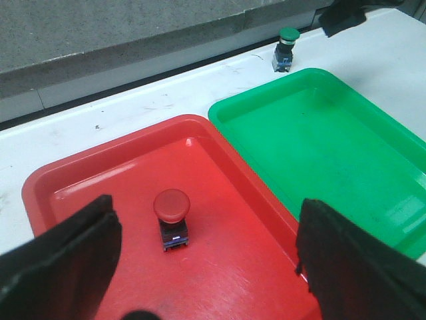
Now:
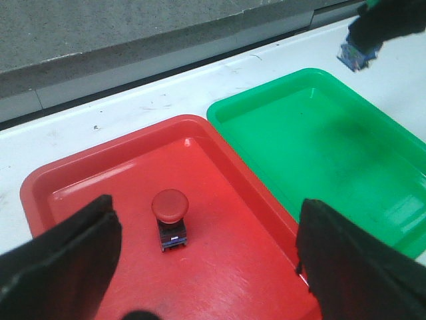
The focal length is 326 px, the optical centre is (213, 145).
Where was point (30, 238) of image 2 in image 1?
[32, 237]
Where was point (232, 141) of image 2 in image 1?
[233, 141]
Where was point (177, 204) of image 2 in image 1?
[178, 204]
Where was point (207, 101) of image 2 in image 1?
[208, 100]
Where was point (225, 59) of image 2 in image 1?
[227, 59]
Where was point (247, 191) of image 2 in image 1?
[249, 191]
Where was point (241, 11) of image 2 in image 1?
[243, 11]
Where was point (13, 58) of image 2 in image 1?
[15, 58]
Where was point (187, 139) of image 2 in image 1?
[188, 139]
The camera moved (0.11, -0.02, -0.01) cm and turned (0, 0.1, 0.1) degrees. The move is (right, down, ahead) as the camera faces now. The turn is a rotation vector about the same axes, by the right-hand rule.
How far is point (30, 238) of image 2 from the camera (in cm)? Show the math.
Same point in image 1: (32, 237)
Lens distortion: small
Corrected for the turn = (32, 237) rotated by (0, -0.1, -0.1) degrees = (31, 237)
Shift in x = 31 - 30 = 1 px, too small to triangulate
Depth ≈ 37.6 cm
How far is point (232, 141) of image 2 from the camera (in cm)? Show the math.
Same point in image 1: (233, 141)
Lens distortion: small
Corrected for the turn = (233, 141) rotated by (0, -0.1, -0.1) degrees = (232, 141)
Shift in x = 232 - 232 = 0 px, too small to triangulate
Depth ≈ 46.3 cm
